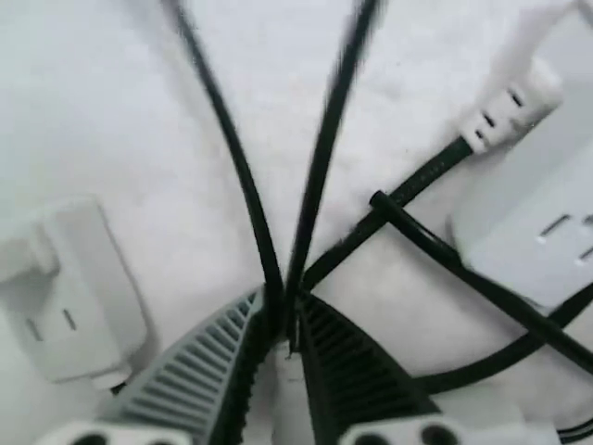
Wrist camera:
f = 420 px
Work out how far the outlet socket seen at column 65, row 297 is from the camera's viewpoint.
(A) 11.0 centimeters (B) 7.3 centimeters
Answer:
(A)
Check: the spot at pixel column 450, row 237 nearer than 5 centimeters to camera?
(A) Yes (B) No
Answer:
(B)
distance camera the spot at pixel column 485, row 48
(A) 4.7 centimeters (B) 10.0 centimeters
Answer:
(B)
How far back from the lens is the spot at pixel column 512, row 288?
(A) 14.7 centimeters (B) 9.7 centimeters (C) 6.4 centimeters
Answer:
(B)
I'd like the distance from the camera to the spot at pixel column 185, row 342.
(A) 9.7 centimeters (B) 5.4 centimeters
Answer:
(A)
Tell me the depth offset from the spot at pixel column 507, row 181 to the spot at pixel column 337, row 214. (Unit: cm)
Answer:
2.3 centimeters
